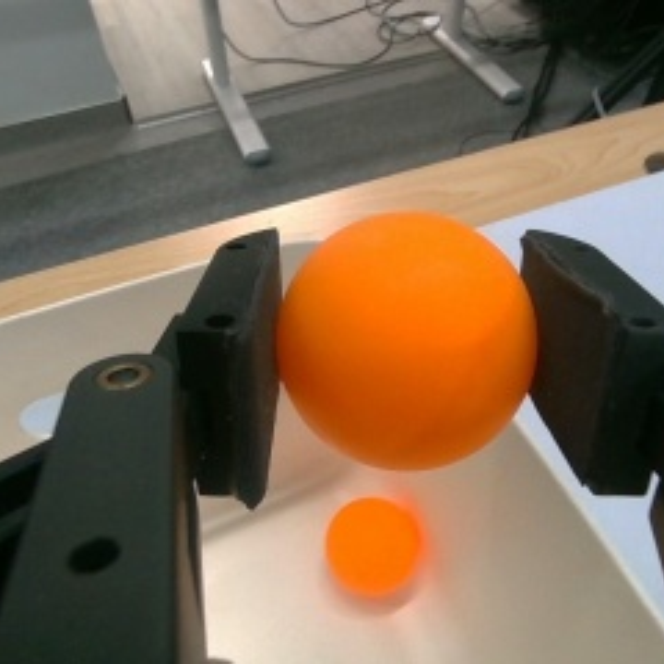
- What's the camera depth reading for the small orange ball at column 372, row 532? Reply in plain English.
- The depth is 0.260 m.
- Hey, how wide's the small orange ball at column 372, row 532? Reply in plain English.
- It measures about 0.040 m.
